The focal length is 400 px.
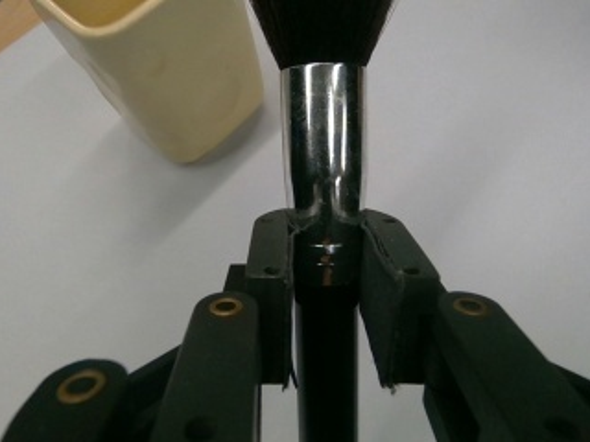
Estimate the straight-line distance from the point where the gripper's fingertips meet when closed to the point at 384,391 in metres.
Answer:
0.12

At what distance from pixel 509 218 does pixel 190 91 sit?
0.617ft

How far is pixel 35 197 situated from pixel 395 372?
271 mm

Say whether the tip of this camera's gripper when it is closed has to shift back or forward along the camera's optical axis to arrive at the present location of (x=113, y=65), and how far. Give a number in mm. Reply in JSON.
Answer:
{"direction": "forward", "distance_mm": 57}

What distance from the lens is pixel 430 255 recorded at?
0.728 feet

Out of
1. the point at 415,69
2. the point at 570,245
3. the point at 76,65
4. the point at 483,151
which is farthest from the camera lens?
the point at 76,65

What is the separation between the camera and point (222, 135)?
0.26 m

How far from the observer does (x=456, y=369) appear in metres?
0.06

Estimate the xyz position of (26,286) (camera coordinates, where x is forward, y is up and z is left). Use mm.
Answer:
(237, -40, 163)

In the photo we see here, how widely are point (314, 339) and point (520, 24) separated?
29.2 centimetres

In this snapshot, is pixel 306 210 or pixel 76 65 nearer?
pixel 306 210

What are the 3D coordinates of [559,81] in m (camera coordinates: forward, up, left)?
(0.258, 0.089, -0.169)

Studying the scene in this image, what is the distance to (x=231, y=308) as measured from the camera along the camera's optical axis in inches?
2.77

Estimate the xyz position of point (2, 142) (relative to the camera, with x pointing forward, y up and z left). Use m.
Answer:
(0.283, 0.057, 0.212)

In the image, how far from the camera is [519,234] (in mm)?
222

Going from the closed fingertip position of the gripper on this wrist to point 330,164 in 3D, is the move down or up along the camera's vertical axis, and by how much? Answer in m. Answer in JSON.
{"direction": "up", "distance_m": 0.020}

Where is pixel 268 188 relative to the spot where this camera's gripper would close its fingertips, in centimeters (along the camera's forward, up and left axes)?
(13.4, 2.7, 2.3)

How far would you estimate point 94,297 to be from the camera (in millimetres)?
231

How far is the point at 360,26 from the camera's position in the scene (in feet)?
0.27

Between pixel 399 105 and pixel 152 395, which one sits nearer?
pixel 152 395

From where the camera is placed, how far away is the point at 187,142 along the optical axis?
23.7 centimetres

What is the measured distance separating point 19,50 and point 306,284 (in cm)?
35.5

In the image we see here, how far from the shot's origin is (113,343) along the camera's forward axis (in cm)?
21.9

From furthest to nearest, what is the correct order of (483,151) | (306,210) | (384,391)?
(483,151) > (384,391) > (306,210)

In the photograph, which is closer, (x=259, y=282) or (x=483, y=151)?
(x=259, y=282)

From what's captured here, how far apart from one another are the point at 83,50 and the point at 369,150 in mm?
163
